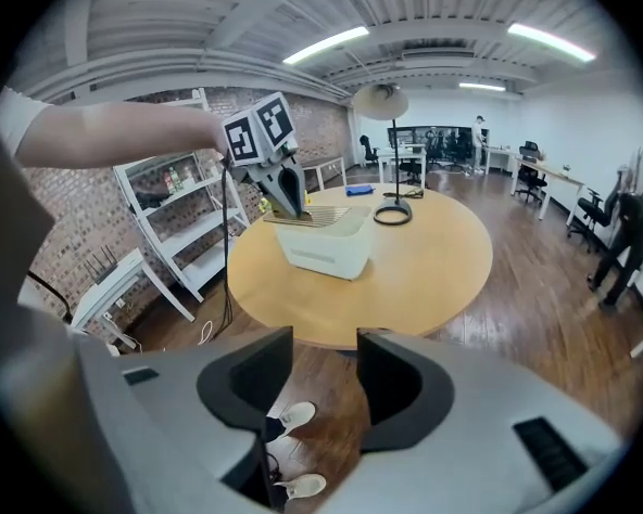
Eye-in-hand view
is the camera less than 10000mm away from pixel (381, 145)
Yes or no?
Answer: yes
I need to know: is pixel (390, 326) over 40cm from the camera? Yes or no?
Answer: no
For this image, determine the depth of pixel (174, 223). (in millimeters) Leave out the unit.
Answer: 1507
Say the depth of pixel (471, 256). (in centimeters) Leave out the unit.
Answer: 29.7
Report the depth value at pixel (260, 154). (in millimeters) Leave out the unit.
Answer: 168
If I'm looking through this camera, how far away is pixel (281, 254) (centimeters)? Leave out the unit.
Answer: 46.4
